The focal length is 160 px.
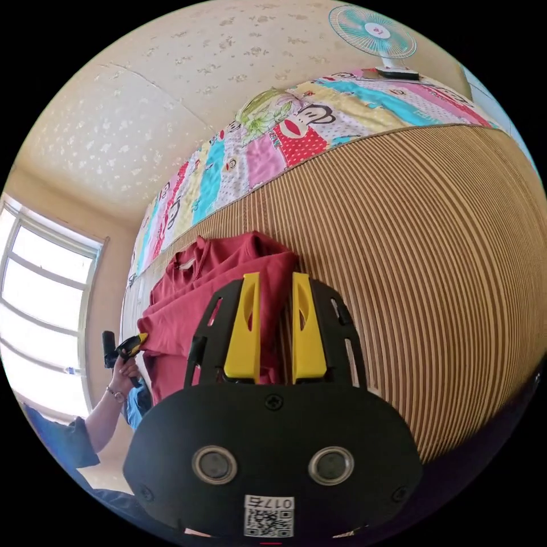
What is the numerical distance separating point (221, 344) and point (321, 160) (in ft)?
1.064

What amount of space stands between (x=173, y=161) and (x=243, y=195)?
95.8 centimetres

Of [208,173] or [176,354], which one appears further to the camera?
[208,173]

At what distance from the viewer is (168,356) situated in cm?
31.2

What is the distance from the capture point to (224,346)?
6.9cm

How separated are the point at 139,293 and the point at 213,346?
0.763 metres

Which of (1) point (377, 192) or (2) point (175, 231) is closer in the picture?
(1) point (377, 192)

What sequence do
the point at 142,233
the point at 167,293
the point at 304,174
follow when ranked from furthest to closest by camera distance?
1. the point at 142,233
2. the point at 167,293
3. the point at 304,174

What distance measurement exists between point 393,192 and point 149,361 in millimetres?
656

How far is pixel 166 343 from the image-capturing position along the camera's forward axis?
0.289 meters

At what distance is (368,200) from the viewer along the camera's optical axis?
0.179 metres

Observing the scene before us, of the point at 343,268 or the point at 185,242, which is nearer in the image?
the point at 343,268

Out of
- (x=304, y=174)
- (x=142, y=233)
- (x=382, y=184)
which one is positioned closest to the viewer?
(x=382, y=184)

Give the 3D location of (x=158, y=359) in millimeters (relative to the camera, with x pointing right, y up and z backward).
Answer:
(-313, -218, -333)

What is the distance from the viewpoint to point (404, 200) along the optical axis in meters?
0.151

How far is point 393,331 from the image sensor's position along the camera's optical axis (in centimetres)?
13.2

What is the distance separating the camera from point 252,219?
290mm

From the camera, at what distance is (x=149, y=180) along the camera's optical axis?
83.9cm

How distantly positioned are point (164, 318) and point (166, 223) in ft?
1.605

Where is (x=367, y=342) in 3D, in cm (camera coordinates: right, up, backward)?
(9.9, -6.6, -14.4)

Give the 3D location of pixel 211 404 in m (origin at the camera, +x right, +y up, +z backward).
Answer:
(-0.021, -0.042, -0.042)

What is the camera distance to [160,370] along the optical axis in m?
0.320

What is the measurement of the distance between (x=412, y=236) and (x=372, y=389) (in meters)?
0.177
